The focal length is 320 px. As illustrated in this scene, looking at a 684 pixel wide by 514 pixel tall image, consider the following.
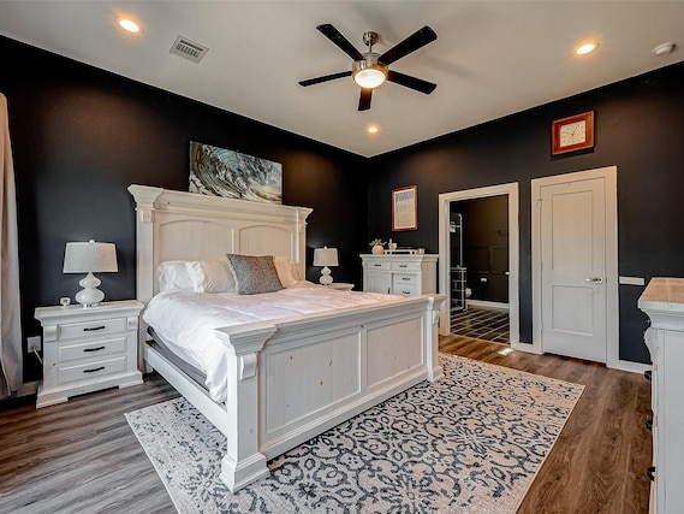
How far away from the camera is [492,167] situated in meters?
4.18

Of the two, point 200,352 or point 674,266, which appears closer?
point 200,352

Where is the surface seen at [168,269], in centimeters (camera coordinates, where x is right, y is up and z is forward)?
(-172, -12, 322)

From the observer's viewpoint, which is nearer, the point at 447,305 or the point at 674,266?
the point at 674,266

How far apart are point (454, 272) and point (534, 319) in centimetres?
306

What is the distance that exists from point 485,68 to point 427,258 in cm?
234

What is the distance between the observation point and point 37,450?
1892mm

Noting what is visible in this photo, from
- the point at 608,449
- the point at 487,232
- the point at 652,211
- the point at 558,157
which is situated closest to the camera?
the point at 608,449

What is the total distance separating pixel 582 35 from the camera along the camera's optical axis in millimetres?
2511

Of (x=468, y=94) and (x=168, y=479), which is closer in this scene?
(x=168, y=479)

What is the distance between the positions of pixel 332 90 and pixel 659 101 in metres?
3.12

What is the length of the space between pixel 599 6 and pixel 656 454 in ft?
8.98

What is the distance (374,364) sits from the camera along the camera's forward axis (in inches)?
94.7

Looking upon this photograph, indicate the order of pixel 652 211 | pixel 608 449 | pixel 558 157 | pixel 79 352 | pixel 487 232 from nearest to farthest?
1. pixel 608 449
2. pixel 79 352
3. pixel 652 211
4. pixel 558 157
5. pixel 487 232

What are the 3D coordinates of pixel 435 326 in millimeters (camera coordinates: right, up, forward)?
(833, -621, 2876)

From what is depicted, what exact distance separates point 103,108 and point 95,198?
852 millimetres

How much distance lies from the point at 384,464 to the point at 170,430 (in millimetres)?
1387

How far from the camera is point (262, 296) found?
3.01 m

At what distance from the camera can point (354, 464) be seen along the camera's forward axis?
1773 mm

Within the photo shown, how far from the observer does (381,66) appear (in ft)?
7.75

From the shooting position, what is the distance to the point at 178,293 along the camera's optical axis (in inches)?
119

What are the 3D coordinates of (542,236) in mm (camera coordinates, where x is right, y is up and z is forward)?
(2337, 238, 3762)

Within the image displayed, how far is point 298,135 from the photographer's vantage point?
4626 mm
